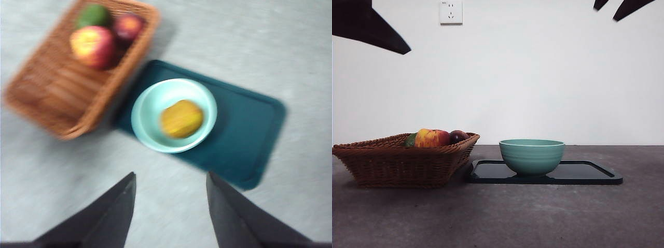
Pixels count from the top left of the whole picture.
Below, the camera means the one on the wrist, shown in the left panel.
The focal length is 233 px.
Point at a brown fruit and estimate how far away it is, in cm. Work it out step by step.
Position in the image: (182, 119)
Edges: (162, 131), (200, 109)
Span in the image = sqrt((200 - 162)^2 + (131 - 109)^2) = 44 px
True span: about 6.8 cm
Depth = focal length * true span / span in the image = 233 * 6.8 / 44 = 36.0 cm
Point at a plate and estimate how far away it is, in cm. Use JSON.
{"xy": [249, 134], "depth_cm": 37.3}
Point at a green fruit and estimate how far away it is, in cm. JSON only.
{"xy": [93, 15], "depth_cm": 44.0}
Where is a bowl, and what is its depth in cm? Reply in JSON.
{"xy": [150, 111], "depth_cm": 38.4}
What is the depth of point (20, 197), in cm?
40.0
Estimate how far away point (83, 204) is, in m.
0.377
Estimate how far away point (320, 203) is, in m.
0.322
